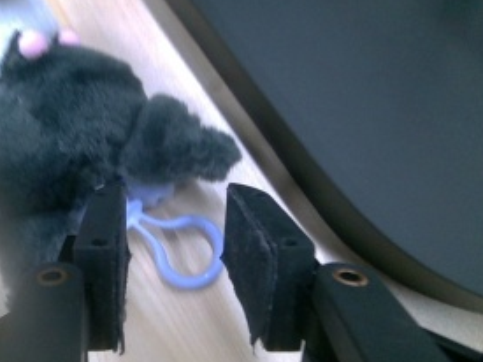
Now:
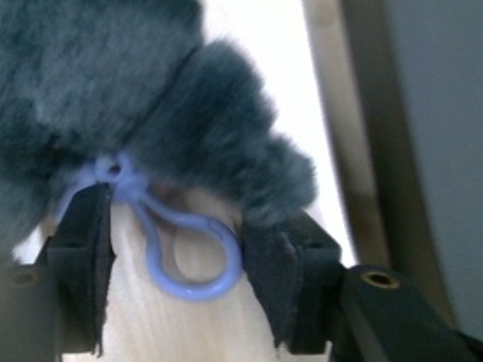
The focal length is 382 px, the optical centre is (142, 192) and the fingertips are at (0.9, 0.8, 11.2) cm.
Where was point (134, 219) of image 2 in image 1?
[135, 238]
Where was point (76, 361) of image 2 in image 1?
[100, 359]
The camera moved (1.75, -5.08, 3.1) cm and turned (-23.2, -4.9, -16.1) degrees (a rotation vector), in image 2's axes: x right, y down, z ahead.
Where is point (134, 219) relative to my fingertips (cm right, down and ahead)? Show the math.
Same point in image 1: (135, 238)
Lens distortion: small
With the camera's turn undone = (135, 238) rotated by (23.2, 4.9, 16.1) degrees = (178, 83)
Disparity in y = 83 - 219 = -136 px
Pixels from centre = 83 - 192 = -109 px
Depth = (focal length × move down - pixels from centre × move ahead) / disparity = (382 × (-5.08) - (-109) × 3.1) / (-136) = (-1940.56 - (-337.9)) / (-136) = -1602.66 / (-136) = 11.8 cm
Right of the camera = (x - centre x) × depth / focal length = (134 - 142) × 11.8 / 382 = -0.2 cm
Down from the camera = (y - centre y) × depth / focal length = (219 - 192) × 11.8 / 382 = 0.8 cm
Offset = (right, down, depth) - fingertips = (-0.2, 0.8, 11.8) - (0.9, 0.8, 11.2) = (-1.1, 0.0, 0.6) cm
If I closed now, would that point be between the fingertips? maybe
